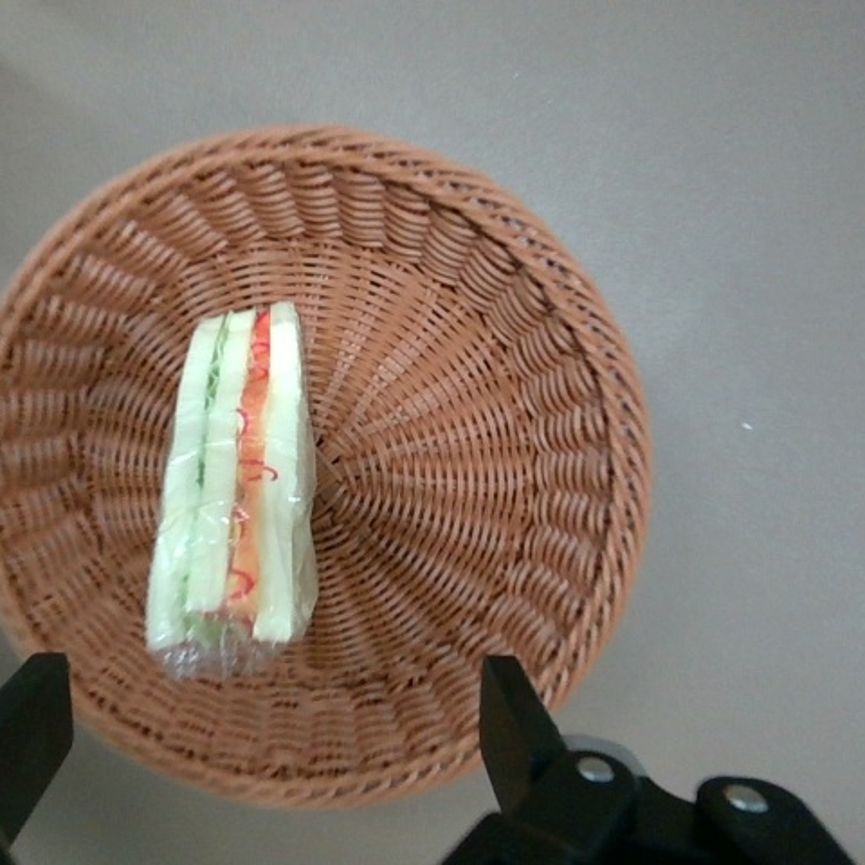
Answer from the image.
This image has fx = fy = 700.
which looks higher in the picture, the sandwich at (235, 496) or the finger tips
The sandwich at (235, 496).
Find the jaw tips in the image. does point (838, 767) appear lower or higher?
Lower.
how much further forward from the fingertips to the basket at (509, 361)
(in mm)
167 mm.
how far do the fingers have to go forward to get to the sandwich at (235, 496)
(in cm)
9.3 cm.
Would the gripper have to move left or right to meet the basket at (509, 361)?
Right.
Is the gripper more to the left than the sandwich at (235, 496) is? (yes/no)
No.
